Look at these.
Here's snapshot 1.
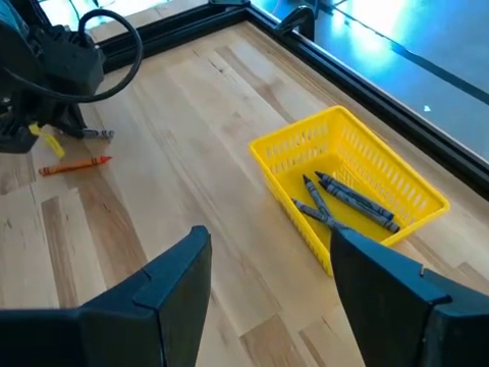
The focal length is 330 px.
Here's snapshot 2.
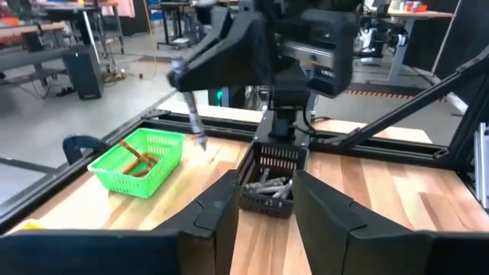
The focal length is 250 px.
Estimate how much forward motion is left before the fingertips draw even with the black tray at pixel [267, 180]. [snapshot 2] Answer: Estimated 0.322 m.
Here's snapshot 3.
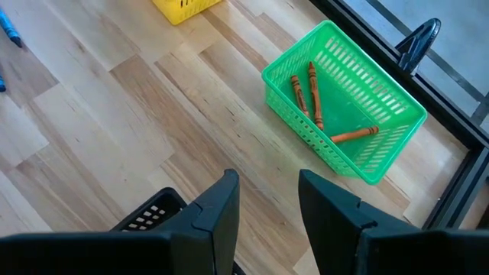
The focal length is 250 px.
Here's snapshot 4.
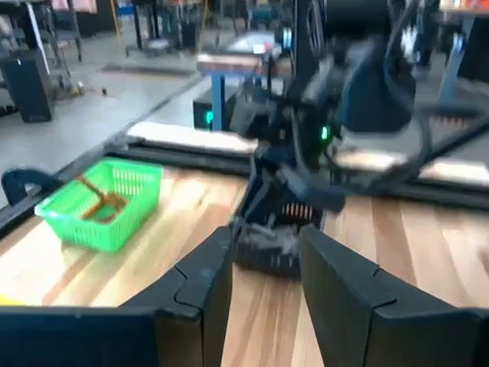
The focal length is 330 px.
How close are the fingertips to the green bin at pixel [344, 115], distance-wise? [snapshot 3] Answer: The green bin at pixel [344, 115] is 0.231 m away.
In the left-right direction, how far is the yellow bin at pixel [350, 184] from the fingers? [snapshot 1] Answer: 0.103 m to the right or so.
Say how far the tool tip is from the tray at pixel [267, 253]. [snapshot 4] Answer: I estimate 0.278 m.
